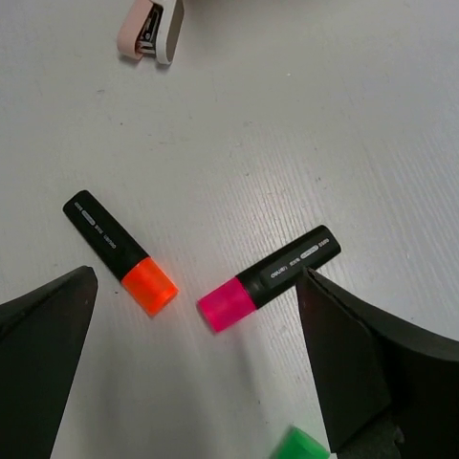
Say the depth of the green-capped marker at (297, 445). Report lengths in mm. Just the number.
236
Measure the sideways offset of the clip from the jaws. Report lengths in mm. Just the number. Use signs: + is right.
-43
Is the orange-capped marker at (125, 257) less than 68 millimetres away from the gripper tips or not? True or false?
False
Could you tell me how far to the left or right the green-capped marker at (297, 445) is from the fingers? Report lengths in mm. Just the number. Positive means right.
61
Along the approach axis only, how far from the fingertips to the clip? Report lengths in mm. Just the number.
228
